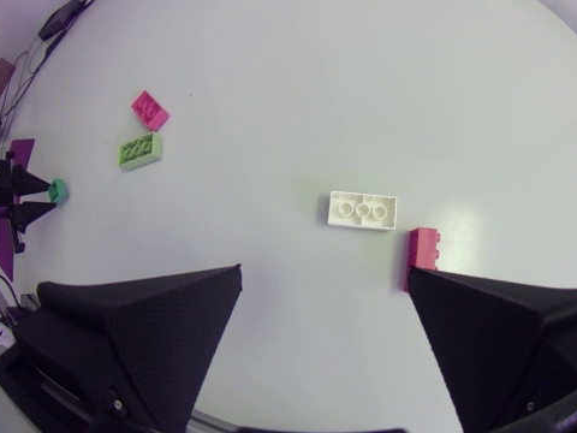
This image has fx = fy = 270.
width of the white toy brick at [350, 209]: 0.032 meters.
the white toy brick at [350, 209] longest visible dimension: 0.063 meters.
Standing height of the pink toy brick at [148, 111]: 0.022 meters.
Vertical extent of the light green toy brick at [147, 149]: 0.022 meters.
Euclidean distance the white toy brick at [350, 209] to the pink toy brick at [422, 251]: 0.079 meters.
